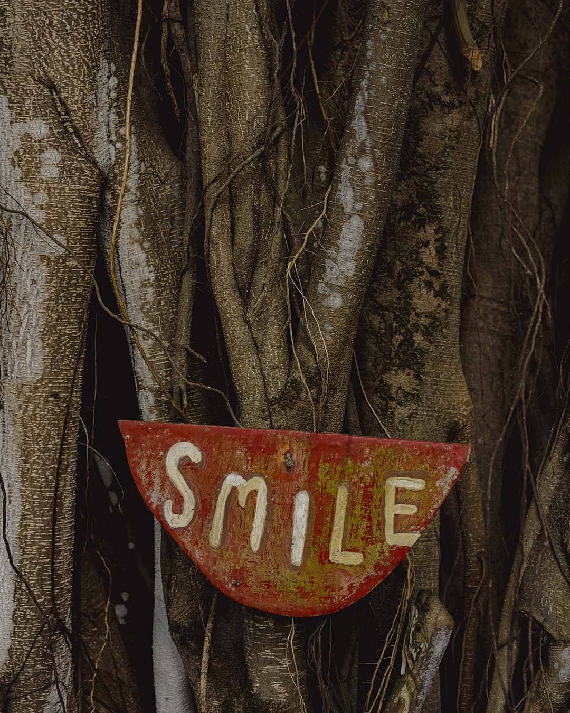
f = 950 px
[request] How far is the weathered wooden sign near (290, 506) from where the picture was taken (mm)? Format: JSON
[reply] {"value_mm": 1089}
